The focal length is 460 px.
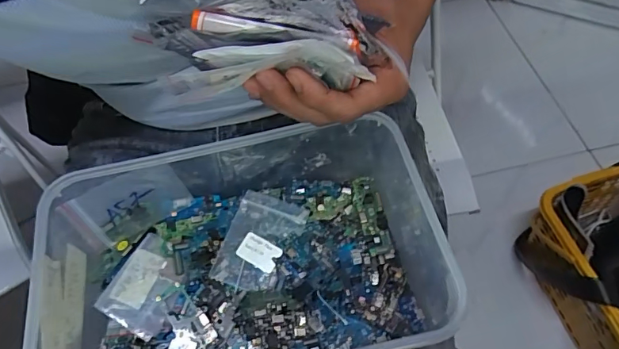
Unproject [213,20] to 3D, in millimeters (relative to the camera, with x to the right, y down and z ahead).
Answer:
(-54, -87, 256)

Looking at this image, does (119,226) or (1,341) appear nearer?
(119,226)

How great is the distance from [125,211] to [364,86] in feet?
0.647

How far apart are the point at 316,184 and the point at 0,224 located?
437 millimetres

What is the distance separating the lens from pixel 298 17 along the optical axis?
249 millimetres

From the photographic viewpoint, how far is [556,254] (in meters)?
0.783

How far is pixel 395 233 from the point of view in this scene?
370mm

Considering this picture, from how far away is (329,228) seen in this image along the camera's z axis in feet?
1.202

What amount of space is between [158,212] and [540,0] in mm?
1227

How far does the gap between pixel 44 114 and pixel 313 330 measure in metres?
0.388

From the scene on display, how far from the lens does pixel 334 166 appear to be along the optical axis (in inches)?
15.81

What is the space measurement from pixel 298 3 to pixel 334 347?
8.80 inches

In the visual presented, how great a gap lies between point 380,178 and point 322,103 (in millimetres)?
127

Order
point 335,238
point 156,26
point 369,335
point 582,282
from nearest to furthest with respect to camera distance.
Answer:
point 156,26, point 369,335, point 335,238, point 582,282

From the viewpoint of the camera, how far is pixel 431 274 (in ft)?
1.159

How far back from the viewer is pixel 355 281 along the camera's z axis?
0.345 meters

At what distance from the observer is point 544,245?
82.7 centimetres

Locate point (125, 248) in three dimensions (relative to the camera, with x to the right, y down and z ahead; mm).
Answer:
(-141, 56, 353)

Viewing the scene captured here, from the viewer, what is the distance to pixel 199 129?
425 millimetres

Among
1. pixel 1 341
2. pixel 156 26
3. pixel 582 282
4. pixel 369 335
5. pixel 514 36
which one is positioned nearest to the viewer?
pixel 156 26

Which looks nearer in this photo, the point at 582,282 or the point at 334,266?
the point at 334,266

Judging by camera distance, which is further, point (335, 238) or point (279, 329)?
point (335, 238)

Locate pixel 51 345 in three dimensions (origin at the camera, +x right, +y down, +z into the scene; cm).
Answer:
(-15.7, 10.4, 28.2)
